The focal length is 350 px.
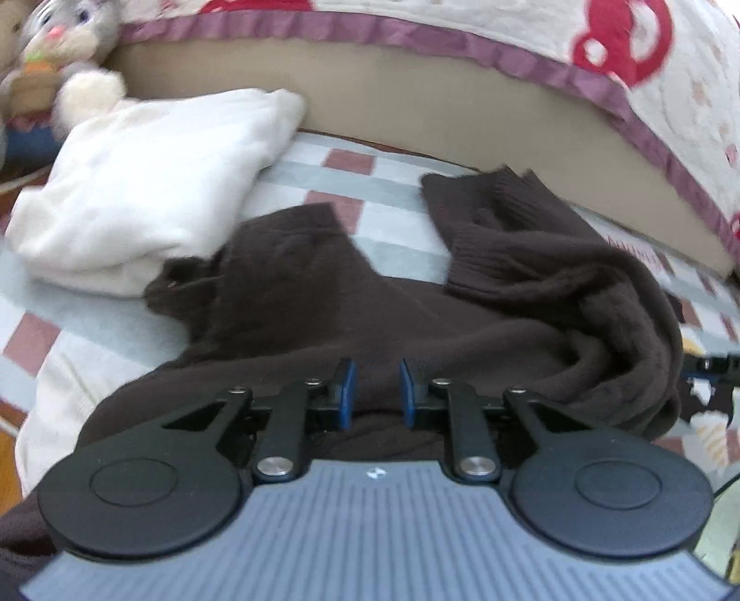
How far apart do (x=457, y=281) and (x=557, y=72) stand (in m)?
0.38

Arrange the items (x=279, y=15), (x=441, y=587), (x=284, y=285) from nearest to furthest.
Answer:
(x=441, y=587) < (x=284, y=285) < (x=279, y=15)

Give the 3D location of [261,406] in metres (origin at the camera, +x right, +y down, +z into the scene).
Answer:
(-0.034, 0.032, 0.093)

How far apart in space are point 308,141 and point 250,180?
201 millimetres

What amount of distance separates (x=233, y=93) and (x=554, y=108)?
1.609ft

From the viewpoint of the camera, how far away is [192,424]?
0.08 meters

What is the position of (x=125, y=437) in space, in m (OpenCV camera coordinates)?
(-0.061, 0.034, 0.061)

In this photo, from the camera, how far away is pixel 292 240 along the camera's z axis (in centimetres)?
21.2

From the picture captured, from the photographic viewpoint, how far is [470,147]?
0.52 metres

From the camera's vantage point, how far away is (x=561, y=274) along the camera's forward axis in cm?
27.8

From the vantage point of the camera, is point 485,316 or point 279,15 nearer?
point 485,316

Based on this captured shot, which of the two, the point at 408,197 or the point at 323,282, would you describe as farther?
the point at 408,197

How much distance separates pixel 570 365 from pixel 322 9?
1.866 feet

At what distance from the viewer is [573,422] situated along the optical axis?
0.08m

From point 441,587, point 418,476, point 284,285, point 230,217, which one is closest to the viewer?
point 441,587

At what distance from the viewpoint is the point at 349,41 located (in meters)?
0.42

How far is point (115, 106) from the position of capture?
1.119ft

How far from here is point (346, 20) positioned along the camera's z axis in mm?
390

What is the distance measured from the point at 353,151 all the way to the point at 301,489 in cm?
51.1

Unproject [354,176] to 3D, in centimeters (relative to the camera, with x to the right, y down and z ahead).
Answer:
(-3.1, -16.3, 44.4)

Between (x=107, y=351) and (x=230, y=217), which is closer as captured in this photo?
(x=107, y=351)

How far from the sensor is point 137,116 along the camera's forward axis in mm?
335

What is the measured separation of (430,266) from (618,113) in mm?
384
